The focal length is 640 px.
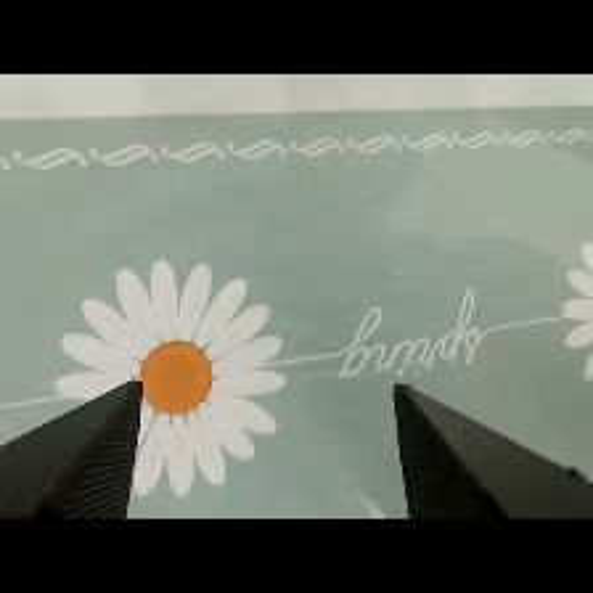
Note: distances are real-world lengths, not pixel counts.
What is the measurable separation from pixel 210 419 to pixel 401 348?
119 millimetres

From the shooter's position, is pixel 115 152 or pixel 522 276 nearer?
pixel 115 152

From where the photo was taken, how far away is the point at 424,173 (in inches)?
14.61

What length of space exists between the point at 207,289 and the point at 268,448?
94 millimetres

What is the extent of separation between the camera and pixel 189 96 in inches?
12.67

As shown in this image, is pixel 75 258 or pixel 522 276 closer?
pixel 75 258

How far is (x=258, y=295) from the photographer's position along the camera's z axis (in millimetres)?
342

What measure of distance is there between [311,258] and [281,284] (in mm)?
22

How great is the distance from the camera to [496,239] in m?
0.391

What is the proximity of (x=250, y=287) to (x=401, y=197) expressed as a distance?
0.105m

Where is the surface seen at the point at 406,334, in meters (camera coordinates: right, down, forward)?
(0.076, 0.016, 0.374)

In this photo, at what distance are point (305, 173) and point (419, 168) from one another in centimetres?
7.2

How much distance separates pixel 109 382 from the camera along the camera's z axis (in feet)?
1.042

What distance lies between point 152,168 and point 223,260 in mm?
59

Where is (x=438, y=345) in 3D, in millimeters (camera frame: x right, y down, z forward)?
(97, 23, 382)

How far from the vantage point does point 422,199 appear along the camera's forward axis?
1.220ft

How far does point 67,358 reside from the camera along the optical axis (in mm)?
311

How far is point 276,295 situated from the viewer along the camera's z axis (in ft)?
1.133

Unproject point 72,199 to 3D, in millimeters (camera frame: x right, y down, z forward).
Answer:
(-98, -52, 307)

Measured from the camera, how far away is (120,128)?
1.023 feet

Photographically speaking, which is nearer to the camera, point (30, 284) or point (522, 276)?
point (30, 284)
